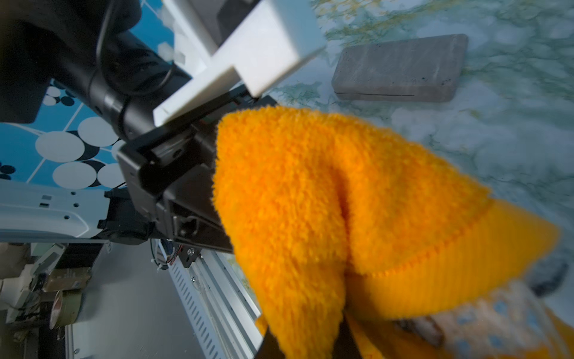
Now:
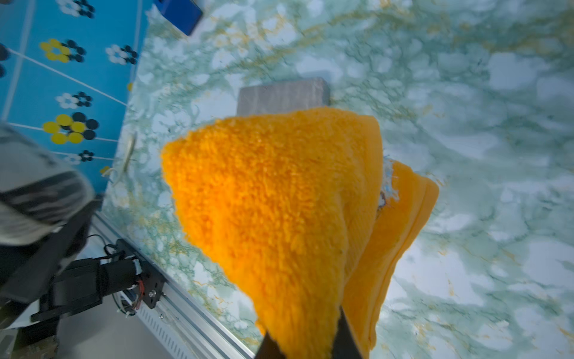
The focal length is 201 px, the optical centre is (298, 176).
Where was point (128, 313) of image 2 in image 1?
[161, 266]
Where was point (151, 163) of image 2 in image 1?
hidden
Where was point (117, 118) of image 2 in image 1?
hidden
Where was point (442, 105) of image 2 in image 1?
out of view
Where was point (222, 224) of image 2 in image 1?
moved
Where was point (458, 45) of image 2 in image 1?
out of view
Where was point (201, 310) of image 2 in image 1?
[238, 285]
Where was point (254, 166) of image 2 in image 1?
moved
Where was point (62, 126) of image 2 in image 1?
hidden
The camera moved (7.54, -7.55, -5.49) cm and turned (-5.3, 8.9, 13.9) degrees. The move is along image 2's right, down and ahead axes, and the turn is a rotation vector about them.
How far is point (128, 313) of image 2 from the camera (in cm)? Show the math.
Same point in image 1: (161, 266)
Lens distortion: small, but non-square pixels can throw off triangulation
Depth by eye ~ 46.3 cm
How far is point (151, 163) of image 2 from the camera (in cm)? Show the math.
Same point in image 1: hidden, so can't triangulate
Depth by eye ~ 48.5 cm
